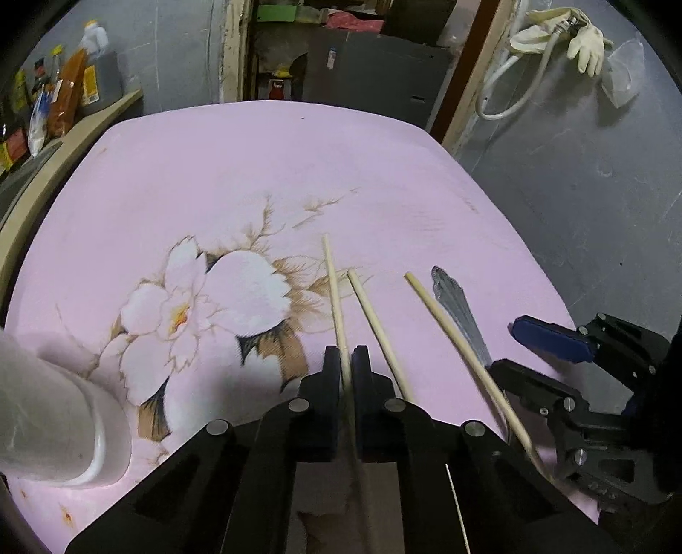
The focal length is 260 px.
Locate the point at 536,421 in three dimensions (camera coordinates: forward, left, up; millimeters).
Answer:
(115, -123, -85)

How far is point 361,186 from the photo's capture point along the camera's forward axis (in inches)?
7.72

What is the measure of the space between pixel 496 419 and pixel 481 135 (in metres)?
0.917

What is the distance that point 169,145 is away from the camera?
186 millimetres

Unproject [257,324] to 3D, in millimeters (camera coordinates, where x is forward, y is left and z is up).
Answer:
(121, 41, -18)

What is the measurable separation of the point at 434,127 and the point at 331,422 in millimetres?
1018

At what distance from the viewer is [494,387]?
11.8cm

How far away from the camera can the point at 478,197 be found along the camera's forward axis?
0.233 metres

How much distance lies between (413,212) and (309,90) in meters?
1.281

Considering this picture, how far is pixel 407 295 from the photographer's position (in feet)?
0.490

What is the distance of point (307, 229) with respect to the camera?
0.527 ft

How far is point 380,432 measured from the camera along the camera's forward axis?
69 mm

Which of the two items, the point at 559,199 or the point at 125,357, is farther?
the point at 559,199

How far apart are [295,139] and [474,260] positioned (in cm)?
19.1

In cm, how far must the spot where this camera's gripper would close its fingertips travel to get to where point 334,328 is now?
1.4

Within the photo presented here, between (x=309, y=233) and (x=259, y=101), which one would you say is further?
(x=259, y=101)

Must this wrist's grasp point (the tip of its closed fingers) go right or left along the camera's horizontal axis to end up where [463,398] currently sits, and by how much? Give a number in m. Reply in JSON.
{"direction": "right", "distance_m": 0.065}

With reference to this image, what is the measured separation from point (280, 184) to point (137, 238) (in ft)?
0.362

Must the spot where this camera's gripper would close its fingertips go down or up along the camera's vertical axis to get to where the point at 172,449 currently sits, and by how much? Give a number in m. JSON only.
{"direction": "down", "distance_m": 0.035}

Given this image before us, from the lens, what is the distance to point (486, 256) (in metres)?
0.182

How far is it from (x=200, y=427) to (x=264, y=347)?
4.9 cm

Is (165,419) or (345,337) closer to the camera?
(165,419)

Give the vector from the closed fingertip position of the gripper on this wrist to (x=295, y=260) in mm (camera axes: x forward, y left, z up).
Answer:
(16, 27, 50)

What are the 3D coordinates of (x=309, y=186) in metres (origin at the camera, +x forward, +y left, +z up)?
(0.183, 0.025, 0.075)

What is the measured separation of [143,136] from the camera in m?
0.191

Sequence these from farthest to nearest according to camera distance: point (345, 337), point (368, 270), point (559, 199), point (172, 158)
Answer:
point (559, 199)
point (172, 158)
point (368, 270)
point (345, 337)

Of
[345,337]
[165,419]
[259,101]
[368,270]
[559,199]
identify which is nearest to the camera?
[165,419]
